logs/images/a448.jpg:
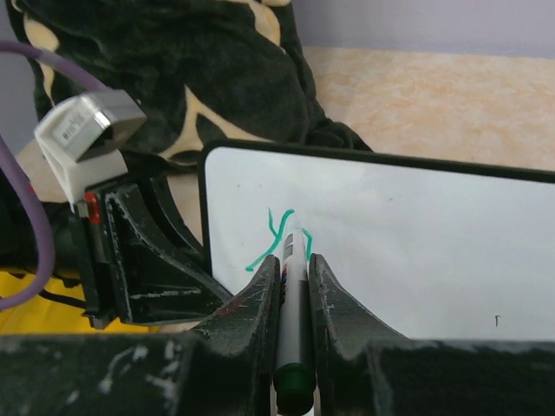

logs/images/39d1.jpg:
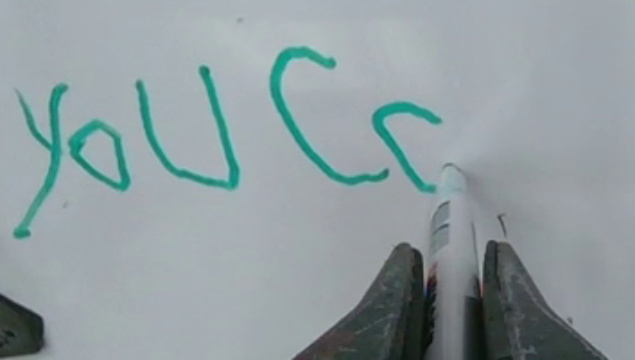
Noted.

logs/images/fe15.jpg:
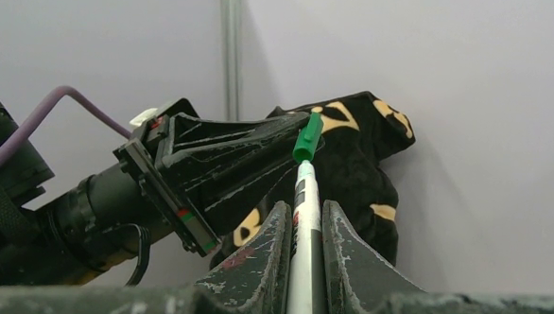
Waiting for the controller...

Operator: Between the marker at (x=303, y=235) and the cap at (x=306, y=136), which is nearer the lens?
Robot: Depth-wise, of the cap at (x=306, y=136) and the marker at (x=303, y=235), the nearer is the marker.
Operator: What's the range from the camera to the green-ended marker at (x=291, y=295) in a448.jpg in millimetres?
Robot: From where the picture was taken, the green-ended marker at (x=291, y=295) in a448.jpg is about 118 millimetres away.
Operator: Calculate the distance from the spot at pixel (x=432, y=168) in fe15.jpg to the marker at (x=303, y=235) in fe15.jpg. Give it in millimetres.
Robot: The Euclidean distance from the spot at pixel (x=432, y=168) in fe15.jpg to the marker at (x=303, y=235) in fe15.jpg measures 660 millimetres.
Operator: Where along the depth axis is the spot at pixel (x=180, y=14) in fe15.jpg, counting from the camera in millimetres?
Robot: The distance between the lens and the spot at pixel (x=180, y=14) in fe15.jpg is 862 millimetres.
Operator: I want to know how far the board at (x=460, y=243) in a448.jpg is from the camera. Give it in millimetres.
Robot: The image puts the board at (x=460, y=243) in a448.jpg at a depth of 195 millimetres.
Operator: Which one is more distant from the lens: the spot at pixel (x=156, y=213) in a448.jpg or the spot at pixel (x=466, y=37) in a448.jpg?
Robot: Depth comparison of the spot at pixel (x=156, y=213) in a448.jpg and the spot at pixel (x=466, y=37) in a448.jpg: the farther is the spot at pixel (x=466, y=37) in a448.jpg.
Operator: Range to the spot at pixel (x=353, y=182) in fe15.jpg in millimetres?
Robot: Measured from the camera, the spot at pixel (x=353, y=182) in fe15.jpg is 690 millimetres away.
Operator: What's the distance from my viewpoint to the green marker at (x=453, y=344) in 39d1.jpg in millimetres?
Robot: From where the picture was taken, the green marker at (x=453, y=344) in 39d1.jpg is about 111 millimetres away.
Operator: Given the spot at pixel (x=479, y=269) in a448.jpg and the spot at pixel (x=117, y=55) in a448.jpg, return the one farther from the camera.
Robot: Of the spot at pixel (x=479, y=269) in a448.jpg and the spot at pixel (x=117, y=55) in a448.jpg, the one with the larger depth is the spot at pixel (x=117, y=55) in a448.jpg.
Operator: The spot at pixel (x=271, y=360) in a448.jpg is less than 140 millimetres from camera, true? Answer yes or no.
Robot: Yes.
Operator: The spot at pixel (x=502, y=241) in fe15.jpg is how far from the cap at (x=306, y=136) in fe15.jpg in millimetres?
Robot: Straight-line distance, the cap at (x=306, y=136) in fe15.jpg to the spot at pixel (x=502, y=241) in fe15.jpg: 586 millimetres.
